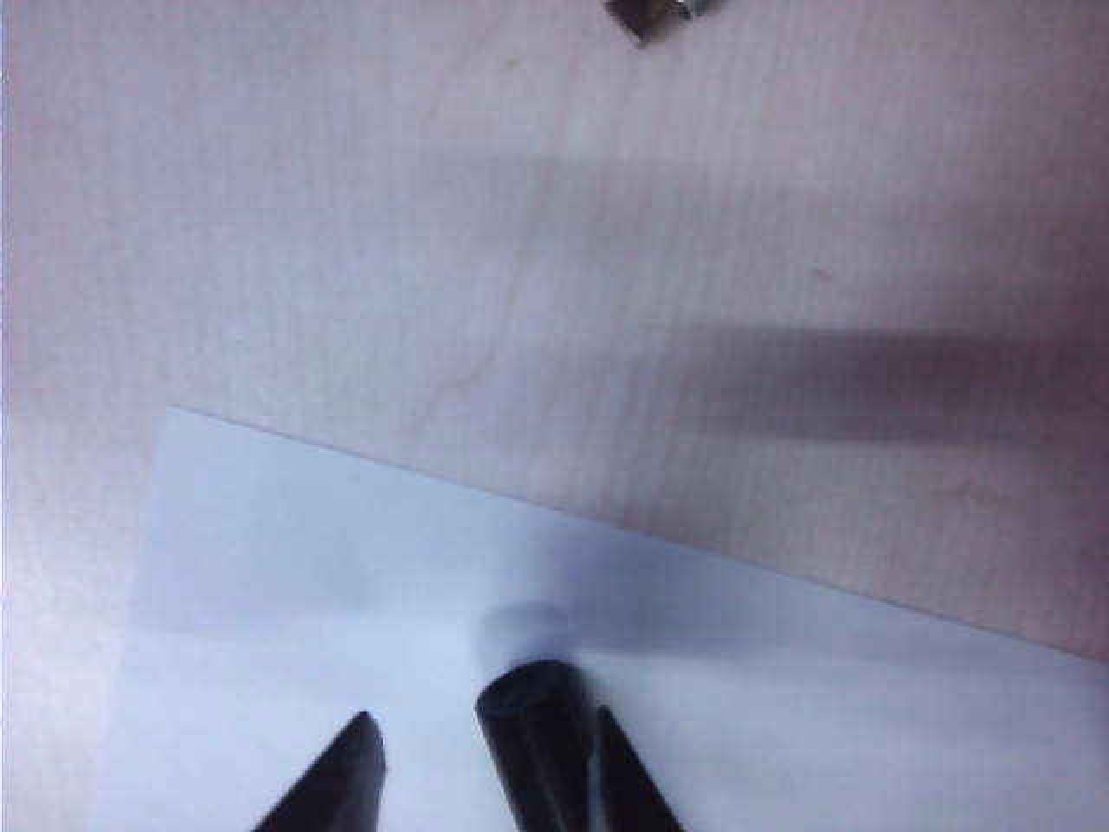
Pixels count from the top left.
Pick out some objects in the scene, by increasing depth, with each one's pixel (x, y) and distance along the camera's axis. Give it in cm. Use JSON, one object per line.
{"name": "black cylinder", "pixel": [534, 718], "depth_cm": 11.3}
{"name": "white paper sheet", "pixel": [286, 590], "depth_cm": 12.4}

